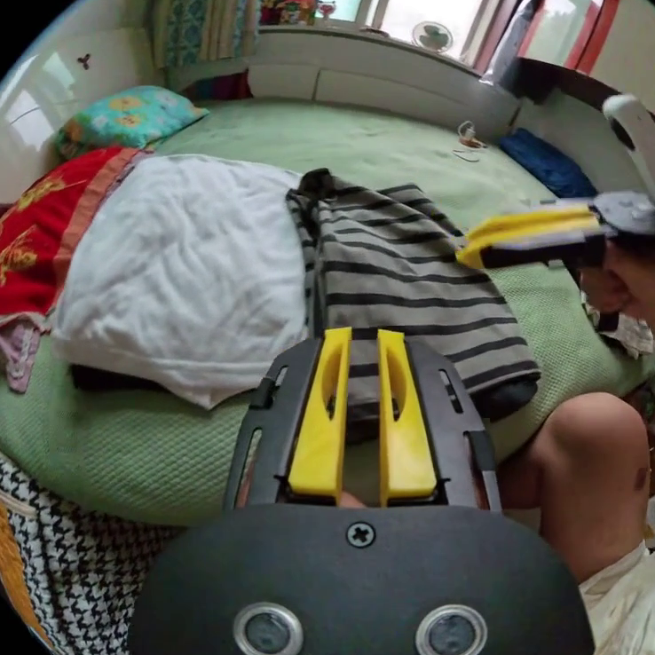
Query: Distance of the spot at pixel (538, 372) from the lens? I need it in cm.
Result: 26.0 centimeters.
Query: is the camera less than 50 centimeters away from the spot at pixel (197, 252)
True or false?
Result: True.
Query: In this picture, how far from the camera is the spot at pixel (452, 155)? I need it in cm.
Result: 89.6 centimeters.
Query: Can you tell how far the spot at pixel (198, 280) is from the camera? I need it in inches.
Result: 11.4 inches.
